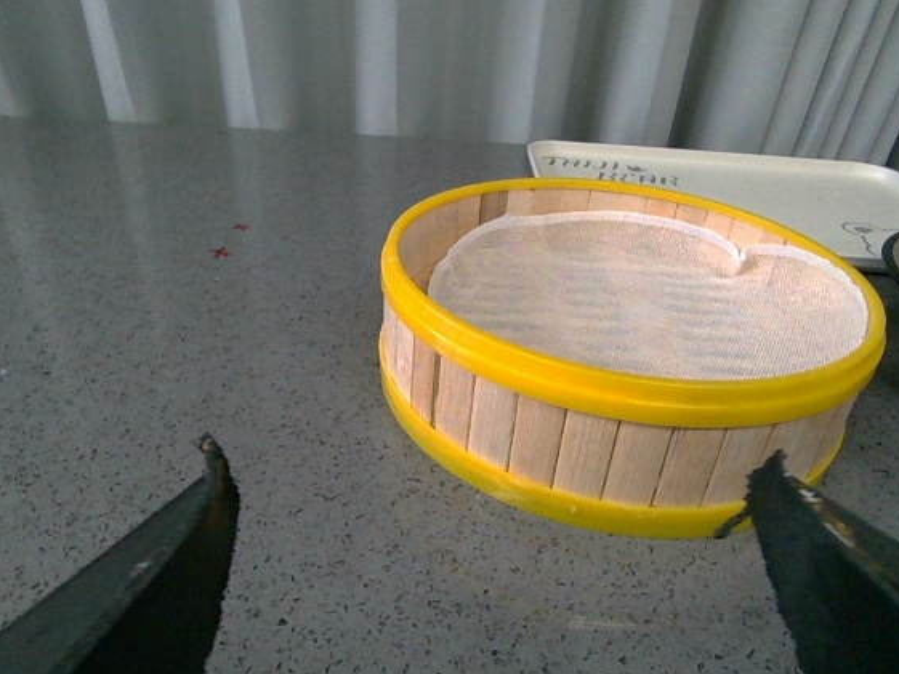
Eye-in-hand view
**Question:** Give the depth of the steamer basket at pixel (616, 452) relative to the camera. In cm, please. Reply in plain English.
**Answer:** The z-distance from the camera to the steamer basket at pixel (616, 452) is 21.6cm.

**Question:** Check whether the end effector's approach axis comes within 4cm of the steamer basket at pixel (616, 452).
**Answer:** No.

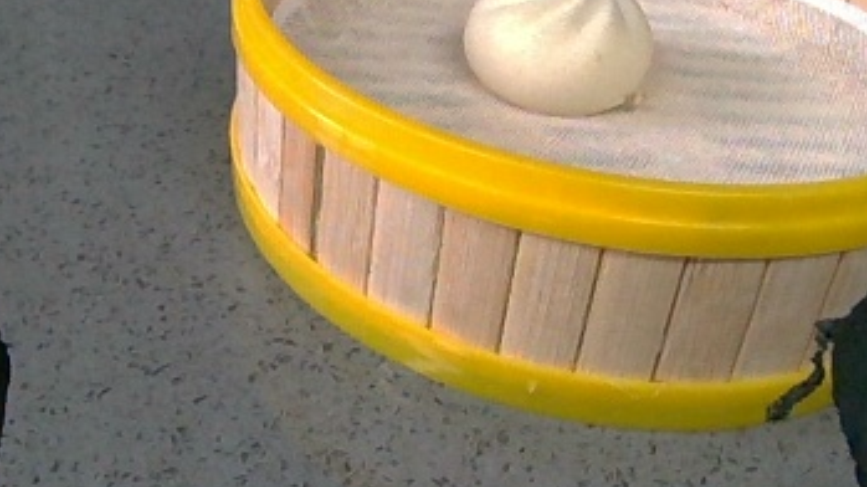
**Question:** Give the depth of the yellow-rimmed wooden steamer basket at pixel (617, 299) relative to the camera. In cm, please. Reply in plain English.
**Answer:** The z-distance from the camera to the yellow-rimmed wooden steamer basket at pixel (617, 299) is 21.4cm.

**Question:** Check whether the end effector's approach axis comes within 4.3cm of the small white bun at pixel (557, 38).
**Answer:** No.

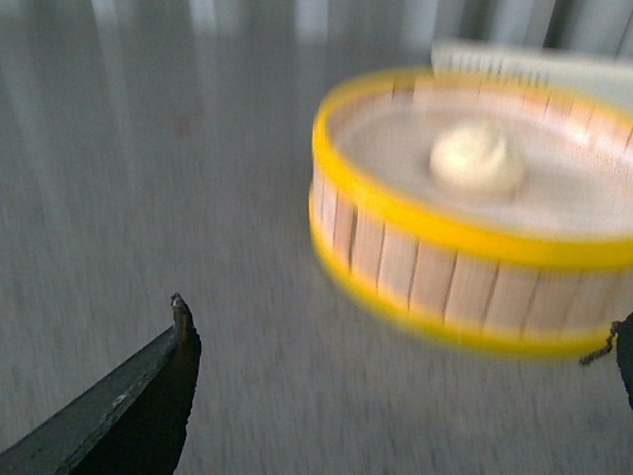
**Question:** Give the depth of the small white bun at pixel (475, 157) relative to the camera. In cm, please. Reply in plain English.
**Answer:** The z-distance from the camera to the small white bun at pixel (475, 157) is 28.5cm.

**Question:** Check whether the end effector's approach axis comes within 3cm of the small white bun at pixel (475, 157).
**Answer:** No.

